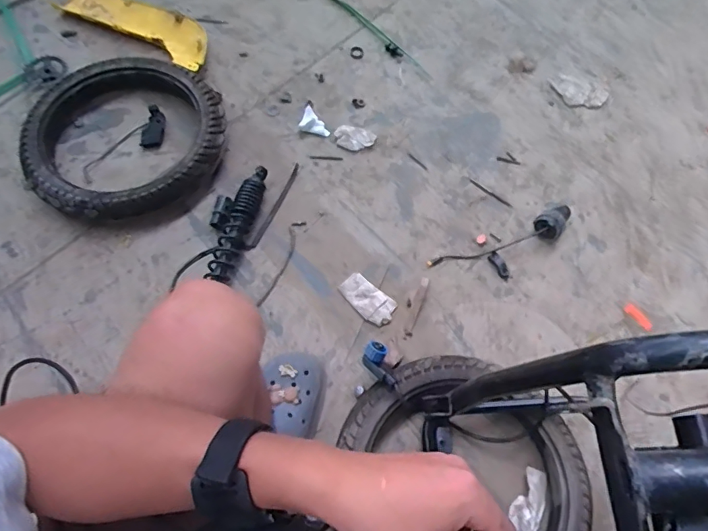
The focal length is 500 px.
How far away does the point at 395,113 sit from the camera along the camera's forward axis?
1025mm

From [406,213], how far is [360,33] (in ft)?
1.472

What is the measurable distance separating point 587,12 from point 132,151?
41.32 inches

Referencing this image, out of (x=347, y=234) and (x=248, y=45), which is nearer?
(x=347, y=234)

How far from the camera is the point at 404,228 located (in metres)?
0.932

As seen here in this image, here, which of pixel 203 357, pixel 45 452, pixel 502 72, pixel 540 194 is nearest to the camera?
pixel 45 452

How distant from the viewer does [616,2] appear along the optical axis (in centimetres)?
117.3

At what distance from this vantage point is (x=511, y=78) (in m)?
1.065

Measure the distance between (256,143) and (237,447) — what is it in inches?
31.15

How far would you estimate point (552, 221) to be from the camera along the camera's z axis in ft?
2.914

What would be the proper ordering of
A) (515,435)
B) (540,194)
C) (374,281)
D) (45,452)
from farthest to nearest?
(540,194)
(374,281)
(515,435)
(45,452)

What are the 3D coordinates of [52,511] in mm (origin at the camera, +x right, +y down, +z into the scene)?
(-194, 159, 320)

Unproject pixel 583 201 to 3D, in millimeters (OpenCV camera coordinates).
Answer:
(443, -123, 962)

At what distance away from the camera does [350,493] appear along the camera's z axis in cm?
29.2

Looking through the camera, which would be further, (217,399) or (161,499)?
(217,399)

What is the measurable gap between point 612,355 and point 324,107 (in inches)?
30.51

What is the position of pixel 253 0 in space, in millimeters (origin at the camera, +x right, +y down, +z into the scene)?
(-231, -609, 1144)

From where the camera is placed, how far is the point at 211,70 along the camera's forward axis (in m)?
1.009

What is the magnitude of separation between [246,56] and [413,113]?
0.366 m

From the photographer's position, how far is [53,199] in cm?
83.2

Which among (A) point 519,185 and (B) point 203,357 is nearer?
(B) point 203,357

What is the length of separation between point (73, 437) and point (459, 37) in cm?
109.3

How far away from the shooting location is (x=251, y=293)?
0.856 metres
